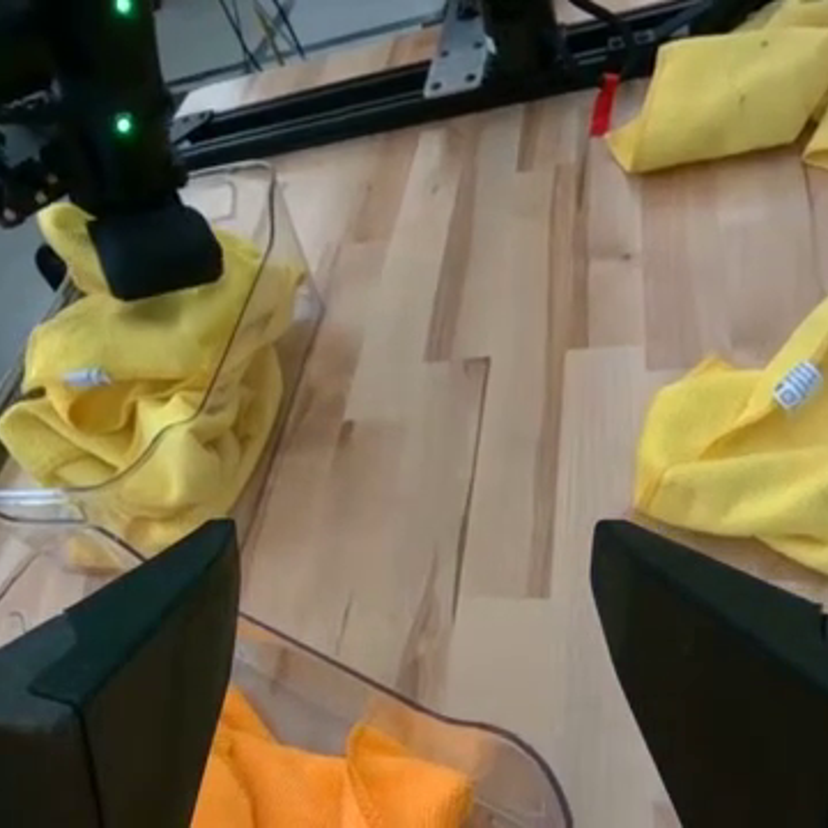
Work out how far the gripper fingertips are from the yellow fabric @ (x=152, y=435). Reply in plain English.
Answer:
Distance is 31.3 centimetres.
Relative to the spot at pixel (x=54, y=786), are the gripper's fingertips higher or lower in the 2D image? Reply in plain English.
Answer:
The gripper's fingertips are higher in the 2D image.
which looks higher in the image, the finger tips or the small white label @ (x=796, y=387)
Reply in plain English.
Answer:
In the image, the small white label @ (x=796, y=387) appears higher than the finger tips.
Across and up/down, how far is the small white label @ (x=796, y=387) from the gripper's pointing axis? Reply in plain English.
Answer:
Move 18.4 centimetres right and 4.1 centimetres down.
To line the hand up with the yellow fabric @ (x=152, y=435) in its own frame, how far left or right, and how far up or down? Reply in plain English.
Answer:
Move 11.8 centimetres left and 8.8 centimetres down.
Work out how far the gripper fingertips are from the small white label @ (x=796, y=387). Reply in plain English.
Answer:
Distance is 28.6 centimetres.
